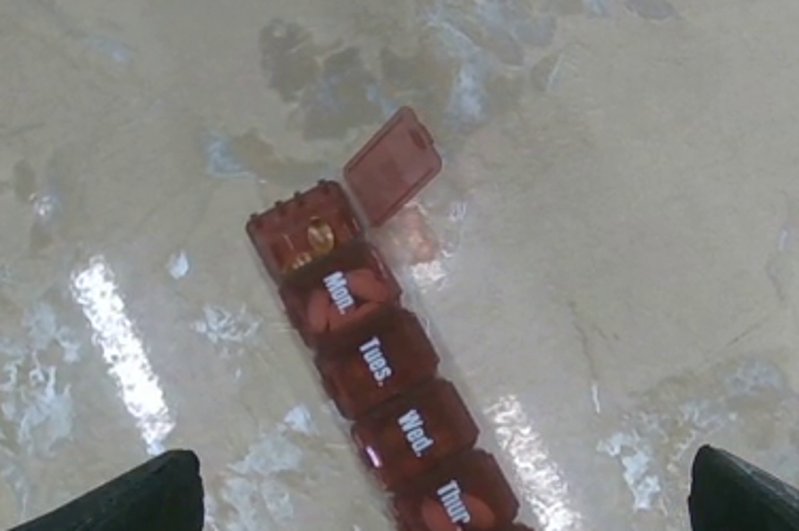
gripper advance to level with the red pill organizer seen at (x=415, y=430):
9cm
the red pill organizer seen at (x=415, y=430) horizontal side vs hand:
left
